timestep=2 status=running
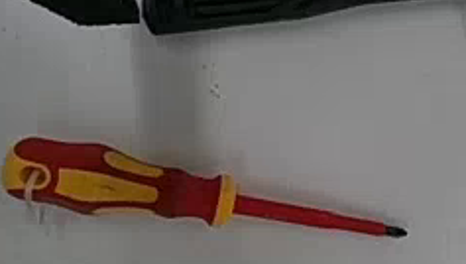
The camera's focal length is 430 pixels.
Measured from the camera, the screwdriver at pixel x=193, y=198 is 0.205 m away.
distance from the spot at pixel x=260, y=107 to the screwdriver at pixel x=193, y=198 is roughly 0.058 m
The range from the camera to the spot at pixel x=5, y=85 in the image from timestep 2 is 0.220 m.
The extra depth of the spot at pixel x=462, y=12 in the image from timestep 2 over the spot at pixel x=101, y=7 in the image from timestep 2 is 0.052 m.
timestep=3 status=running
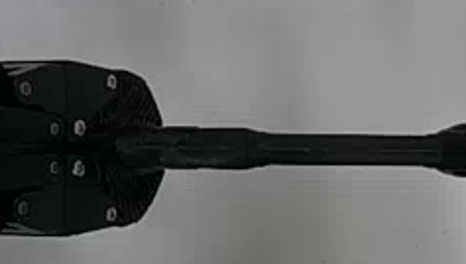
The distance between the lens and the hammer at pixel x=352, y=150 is 0.164 m.
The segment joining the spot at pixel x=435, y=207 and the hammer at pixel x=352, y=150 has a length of 0.194 m.
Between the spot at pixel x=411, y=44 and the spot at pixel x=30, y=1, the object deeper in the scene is the spot at pixel x=411, y=44.
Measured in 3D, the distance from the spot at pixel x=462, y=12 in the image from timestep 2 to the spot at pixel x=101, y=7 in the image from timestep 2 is 0.186 m.
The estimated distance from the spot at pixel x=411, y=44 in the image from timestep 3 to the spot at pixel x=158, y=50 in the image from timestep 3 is 0.179 m.
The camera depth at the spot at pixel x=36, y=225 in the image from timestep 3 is 0.129 m.
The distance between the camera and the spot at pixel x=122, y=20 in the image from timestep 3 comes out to 0.269 m.
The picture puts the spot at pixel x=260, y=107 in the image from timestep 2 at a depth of 0.224 m.
